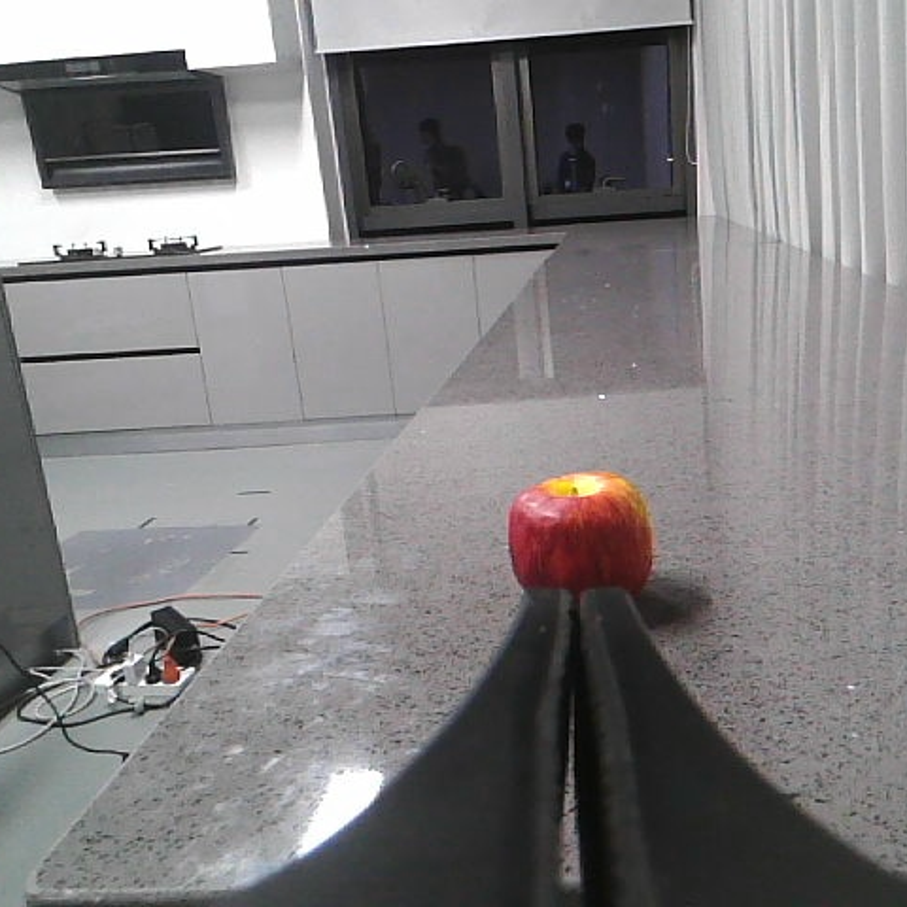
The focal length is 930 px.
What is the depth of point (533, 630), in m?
0.105
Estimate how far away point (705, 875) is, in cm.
6.6
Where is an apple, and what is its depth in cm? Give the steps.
Location: (582, 533)
Edges: (509, 532), (652, 532)
Size in the image = 652 - 509 = 143 px
Actual size ≈ 6.8 cm
Distance from the camera = focal length · actual size / size in the image = 930 · 6.8 / 143 = 44.2 cm
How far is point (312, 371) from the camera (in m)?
4.050
